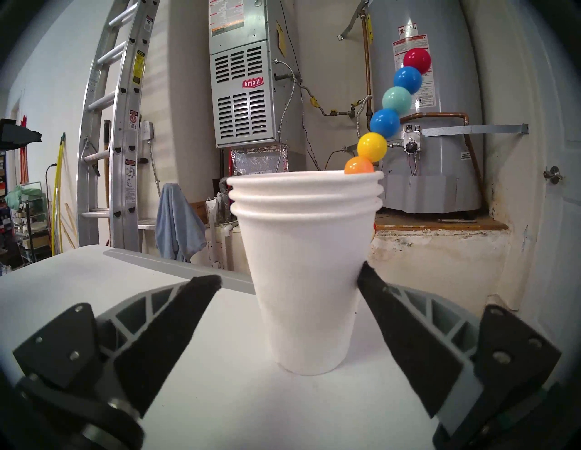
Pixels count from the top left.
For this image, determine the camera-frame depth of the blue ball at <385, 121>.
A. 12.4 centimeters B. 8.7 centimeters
A
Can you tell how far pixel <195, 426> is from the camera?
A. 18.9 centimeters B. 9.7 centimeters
B
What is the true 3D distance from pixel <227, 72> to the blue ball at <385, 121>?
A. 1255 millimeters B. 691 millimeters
A
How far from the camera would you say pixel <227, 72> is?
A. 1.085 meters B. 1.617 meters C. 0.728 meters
A
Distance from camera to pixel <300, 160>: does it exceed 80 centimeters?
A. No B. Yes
B
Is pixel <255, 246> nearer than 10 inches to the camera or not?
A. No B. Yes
B
